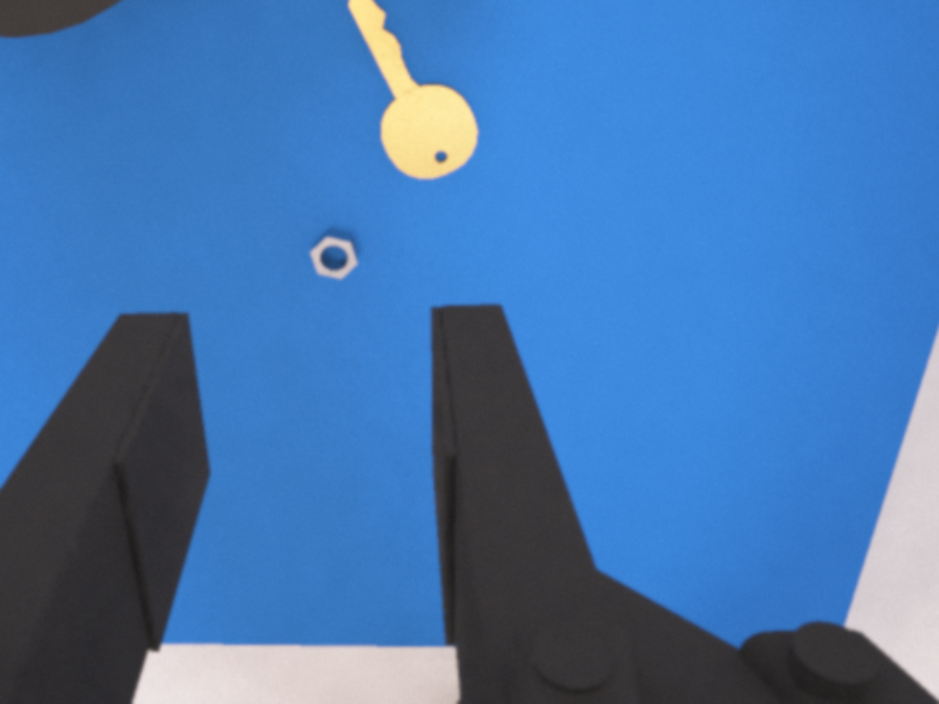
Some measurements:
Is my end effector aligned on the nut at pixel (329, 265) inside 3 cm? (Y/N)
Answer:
N
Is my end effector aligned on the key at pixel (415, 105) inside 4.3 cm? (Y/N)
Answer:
Y
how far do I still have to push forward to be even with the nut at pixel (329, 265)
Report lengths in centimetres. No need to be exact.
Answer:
17 cm
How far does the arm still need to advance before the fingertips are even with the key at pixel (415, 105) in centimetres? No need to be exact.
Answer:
17 cm
